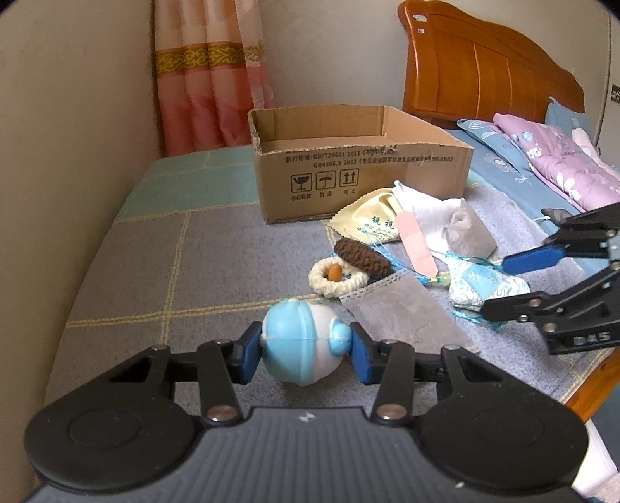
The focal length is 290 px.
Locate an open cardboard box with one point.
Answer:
(360, 163)

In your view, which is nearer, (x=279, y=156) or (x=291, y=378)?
(x=291, y=378)

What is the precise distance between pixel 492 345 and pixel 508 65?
5.168ft

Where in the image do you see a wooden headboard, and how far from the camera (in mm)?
(484, 77), 947 mm

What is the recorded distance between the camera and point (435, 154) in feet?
0.902

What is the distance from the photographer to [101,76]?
0.277m

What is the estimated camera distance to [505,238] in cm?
27.7

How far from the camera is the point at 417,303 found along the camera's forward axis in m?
0.189

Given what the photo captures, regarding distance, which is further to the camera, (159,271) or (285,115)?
(285,115)

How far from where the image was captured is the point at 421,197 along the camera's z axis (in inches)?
10.04

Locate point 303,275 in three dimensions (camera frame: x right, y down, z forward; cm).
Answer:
(-0.3, 1.3, 23.4)

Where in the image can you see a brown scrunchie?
(362, 257)

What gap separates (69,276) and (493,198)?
527mm

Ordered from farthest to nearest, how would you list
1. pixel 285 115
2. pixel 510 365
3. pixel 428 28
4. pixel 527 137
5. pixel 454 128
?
1. pixel 454 128
2. pixel 428 28
3. pixel 527 137
4. pixel 285 115
5. pixel 510 365

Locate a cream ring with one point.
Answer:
[335, 277]

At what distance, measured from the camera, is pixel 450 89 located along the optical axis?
3.119ft

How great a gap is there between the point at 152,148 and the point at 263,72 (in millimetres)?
413

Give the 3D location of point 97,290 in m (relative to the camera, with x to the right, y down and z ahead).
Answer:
(-0.192, 0.028, 0.214)

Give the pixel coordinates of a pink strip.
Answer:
(417,244)

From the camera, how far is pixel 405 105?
1.045m

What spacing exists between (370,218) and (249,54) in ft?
2.069

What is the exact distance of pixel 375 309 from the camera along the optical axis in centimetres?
18.8

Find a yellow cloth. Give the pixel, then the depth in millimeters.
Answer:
(372, 223), 278 millimeters
